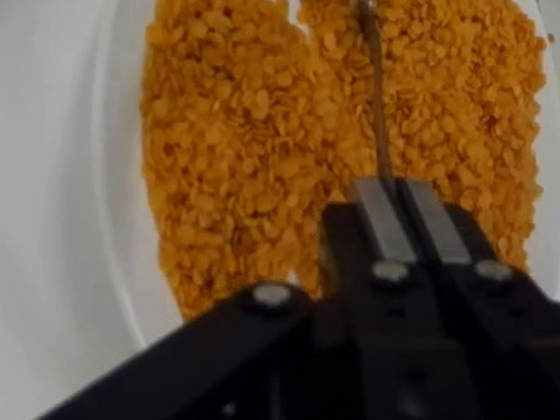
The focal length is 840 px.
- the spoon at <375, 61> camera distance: 9.0 inches
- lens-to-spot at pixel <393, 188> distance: 6.5 inches
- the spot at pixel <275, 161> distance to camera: 8.0 inches
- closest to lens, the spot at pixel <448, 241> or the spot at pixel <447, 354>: the spot at pixel <447, 354>
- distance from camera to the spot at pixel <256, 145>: 7.9 inches
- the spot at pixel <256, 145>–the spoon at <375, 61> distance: 1.9 inches
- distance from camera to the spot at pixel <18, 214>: 6.5 inches
